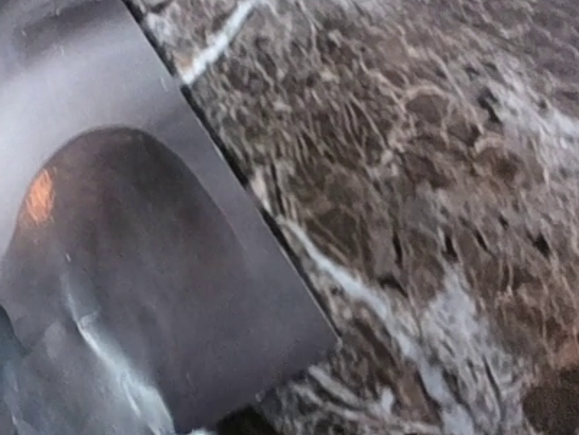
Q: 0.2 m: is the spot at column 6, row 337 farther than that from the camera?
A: no
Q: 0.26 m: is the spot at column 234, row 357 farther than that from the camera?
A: no
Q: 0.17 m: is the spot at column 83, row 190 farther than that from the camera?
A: no
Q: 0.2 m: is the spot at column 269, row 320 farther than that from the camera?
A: no
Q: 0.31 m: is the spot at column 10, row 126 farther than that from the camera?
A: no
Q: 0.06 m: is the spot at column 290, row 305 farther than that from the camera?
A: yes
